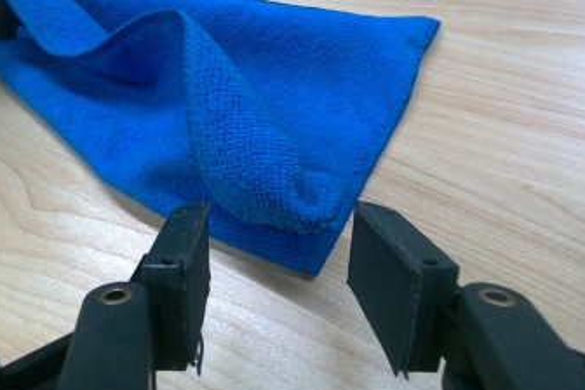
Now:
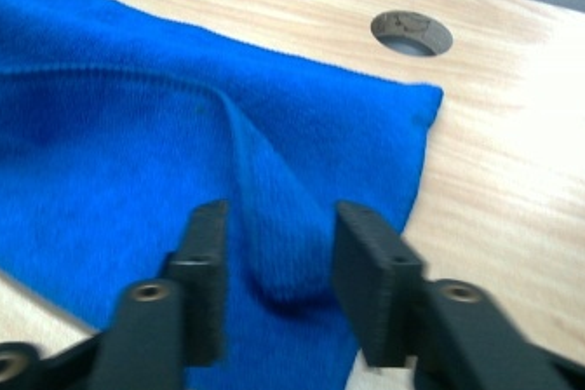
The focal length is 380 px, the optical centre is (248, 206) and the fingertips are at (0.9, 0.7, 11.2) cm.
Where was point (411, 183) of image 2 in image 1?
[404, 93]
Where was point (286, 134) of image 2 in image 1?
[299, 60]
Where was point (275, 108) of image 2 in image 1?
[291, 39]
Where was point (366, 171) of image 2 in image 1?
[366, 83]
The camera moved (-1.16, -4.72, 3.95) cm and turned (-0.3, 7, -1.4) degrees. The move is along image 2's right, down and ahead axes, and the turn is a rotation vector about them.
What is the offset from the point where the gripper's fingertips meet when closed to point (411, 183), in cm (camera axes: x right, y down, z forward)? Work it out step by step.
In image 1: (404, 93)
Lens distortion: small
Without the rotation = (404, 93) rotated by (0.3, -7, 1.4) degrees = (355, 99)
Parallax in y = 99 - 183 = -84 px
Pixels from centre = 99 - 206 = -107 px
Depth = (focal length * move down - pixels from centre * move ahead) / parallax = (380 * (-4.72) - (-107) * 3.95) / (-84) = (-1793.6 - (-422.65)) / (-84) = -1370.95 / (-84) = 16.3 cm
Right of the camera = (x - centre x) * depth / focal length = (411 - 248) * 16.3 / 380 = 7.0 cm
Down from the camera = (y - centre y) * depth / focal length = (183 - 206) * 16.3 / 380 = -1.0 cm
Offset = (right, down, depth) - fingertips = (7.0, -1.0, 16.3) - (0.9, 0.7, 11.2) = (6.1, -1.7, 5.1) cm
Would closing now pinch that exact spot? no
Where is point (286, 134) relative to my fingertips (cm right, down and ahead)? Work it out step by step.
In image 1: (299, 60)
Lens distortion: small
Without the rotation = (299, 60) rotated by (0.3, -7, 1.4) degrees = (256, 60)
Parallax in y = 60 - 134 = -74 px
Pixels from centre = 60 - 206 = -146 px
Depth = (focal length * move down - pixels from centre * move ahead) / parallax = (380 * (-4.72) - (-146) * 3.95) / (-74) = (-1793.6 - (-576.7)) / (-74) = -1216.9 / (-74) = 16.4 cm
Right of the camera = (x - centre x) * depth / focal length = (286 - 248) * 16.4 / 380 = 1.6 cm
Down from the camera = (y - centre y) * depth / focal length = (134 - 206) * 16.4 / 380 = -3.1 cm
Offset = (right, down, depth) - fingertips = (1.6, -3.1, 16.4) - (0.9, 0.7, 11.2) = (0.7, -3.8, 5.2) cm
Would closing now pinch that exact spot? no
